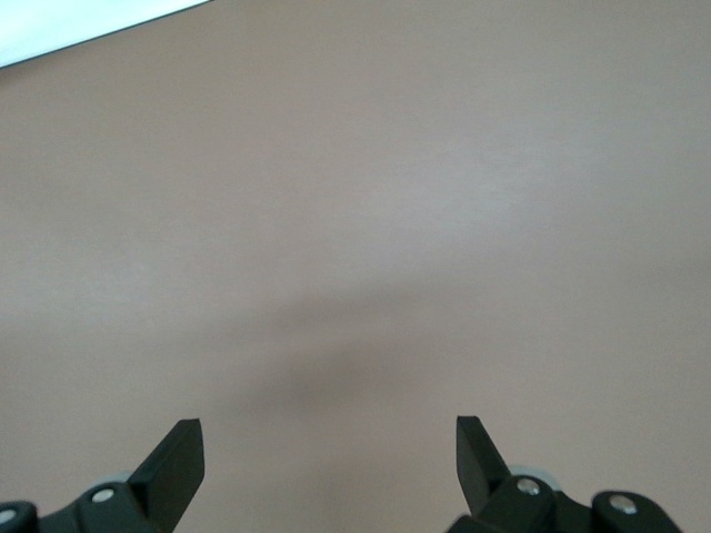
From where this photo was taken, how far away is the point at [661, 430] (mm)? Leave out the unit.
467
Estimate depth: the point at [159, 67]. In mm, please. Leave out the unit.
511
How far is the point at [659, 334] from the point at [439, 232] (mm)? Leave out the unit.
261
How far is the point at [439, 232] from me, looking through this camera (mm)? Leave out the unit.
483
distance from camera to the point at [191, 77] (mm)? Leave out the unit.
507
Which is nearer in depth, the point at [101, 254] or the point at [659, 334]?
point at [659, 334]
